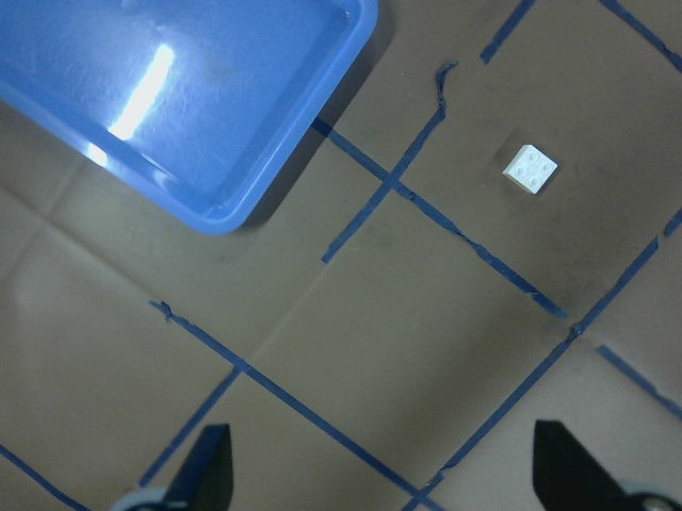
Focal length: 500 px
[request] Relative to my fingertips, how far to the side is the block at (x=531, y=167)? Roughly is fine.
[reply] right 6 in
[request] Guess how far the block at (x=531, y=167) is from the lens. Roughly is fine.
[reply] 17 in
